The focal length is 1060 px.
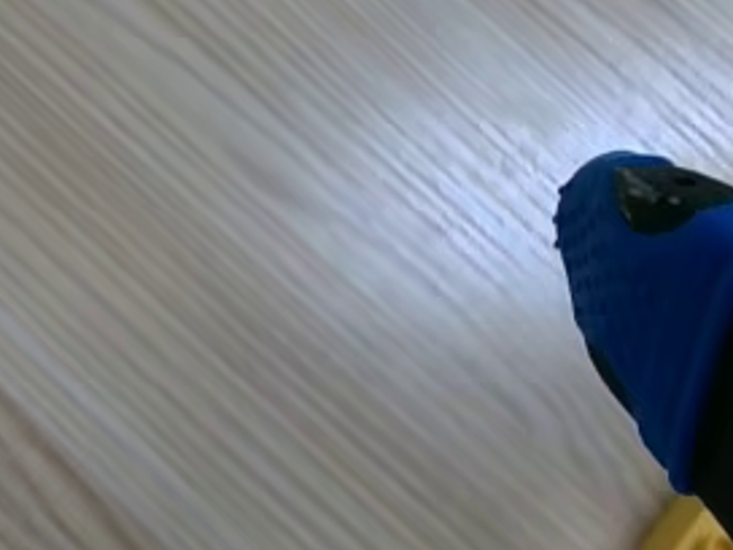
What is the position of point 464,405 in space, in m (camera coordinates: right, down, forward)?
(0.024, 0.032, 0.269)

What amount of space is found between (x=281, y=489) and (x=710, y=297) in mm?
177

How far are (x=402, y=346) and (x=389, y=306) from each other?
0.011 m

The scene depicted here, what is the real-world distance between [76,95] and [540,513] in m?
0.155

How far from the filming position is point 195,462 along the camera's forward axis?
25.5 cm

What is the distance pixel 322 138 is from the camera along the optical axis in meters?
0.270

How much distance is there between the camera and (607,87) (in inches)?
11.26

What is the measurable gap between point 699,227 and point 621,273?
0.047 ft

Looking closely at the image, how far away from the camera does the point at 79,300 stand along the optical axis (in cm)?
25.5

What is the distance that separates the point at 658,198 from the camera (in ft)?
0.343

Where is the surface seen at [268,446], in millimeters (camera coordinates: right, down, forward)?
(-24, 41, 259)

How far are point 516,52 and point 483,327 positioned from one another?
7.4cm

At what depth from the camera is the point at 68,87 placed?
0.260 m

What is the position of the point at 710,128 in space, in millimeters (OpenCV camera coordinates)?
(92, -40, 290)

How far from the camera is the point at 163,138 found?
0.863 feet

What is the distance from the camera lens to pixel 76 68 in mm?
261

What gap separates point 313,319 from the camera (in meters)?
0.265

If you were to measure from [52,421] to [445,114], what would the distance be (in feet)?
0.412
